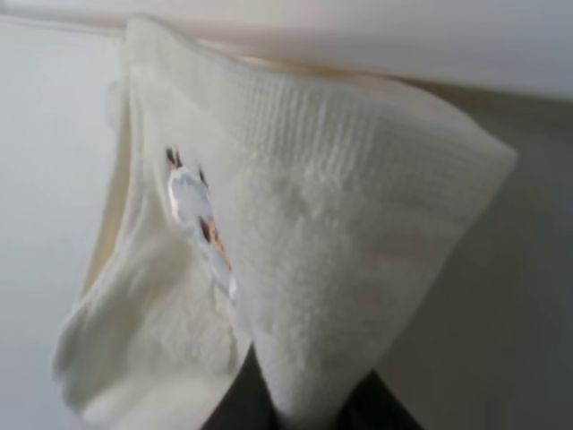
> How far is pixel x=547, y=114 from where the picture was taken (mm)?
116 mm.
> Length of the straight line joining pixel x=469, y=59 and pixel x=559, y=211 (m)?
~0.04 m
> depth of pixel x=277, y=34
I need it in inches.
Close to 6 in.
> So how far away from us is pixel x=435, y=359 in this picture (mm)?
Close to 147 mm.
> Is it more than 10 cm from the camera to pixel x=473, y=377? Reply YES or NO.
YES
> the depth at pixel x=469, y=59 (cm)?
Maybe 12 cm.
